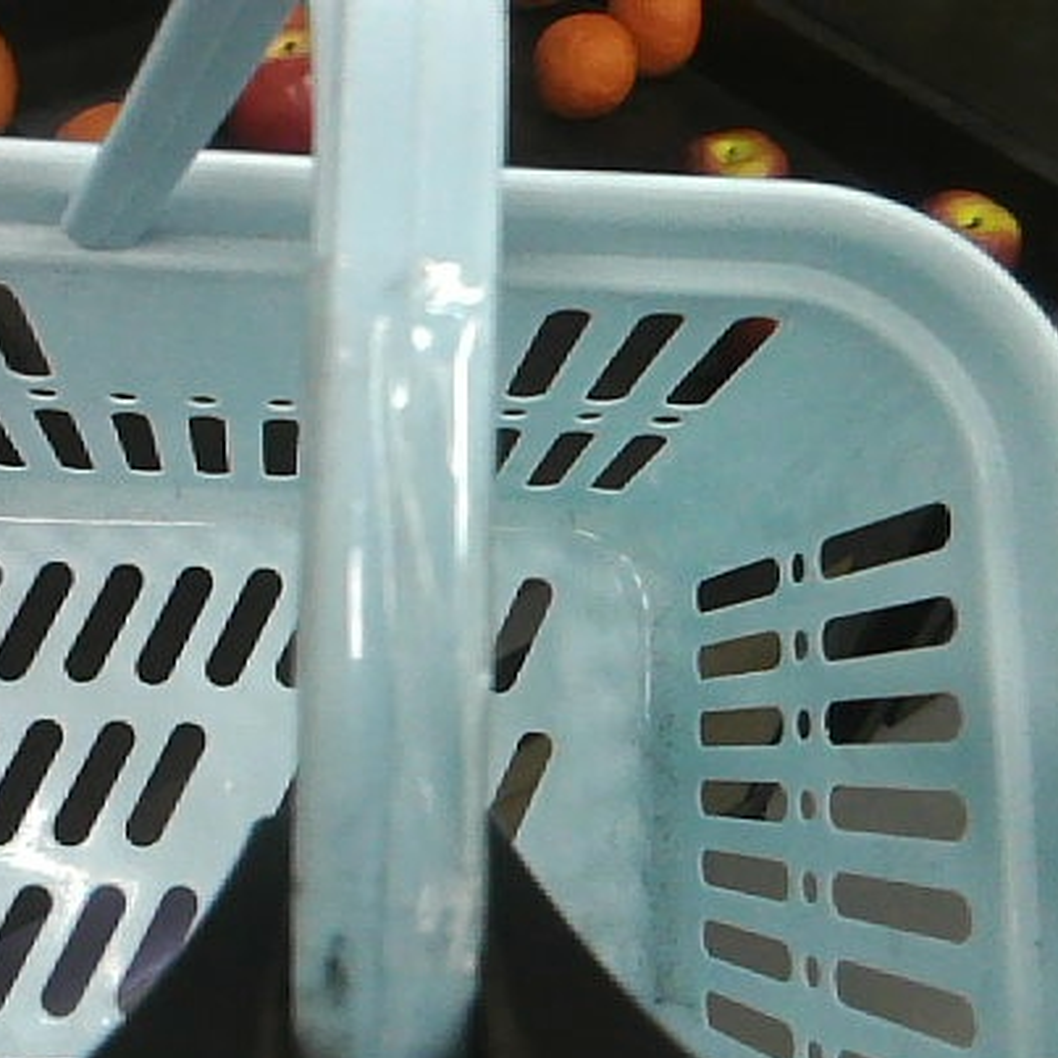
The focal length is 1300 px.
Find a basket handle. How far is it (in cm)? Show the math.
Location: (395, 471)
Edge pixels: (300, 627), (492, 632)
Apparent size = sqrt((492 - 300)^2 + (632 - 627)^2) = 192 px
Actual size ≈ 1.4 cm
Distance from the camera = focal length * actual size / apparent size = 1300 * 1.4 / 192 = 9.5 cm
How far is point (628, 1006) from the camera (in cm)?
8.2
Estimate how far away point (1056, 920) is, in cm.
19.7
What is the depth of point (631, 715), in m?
0.331
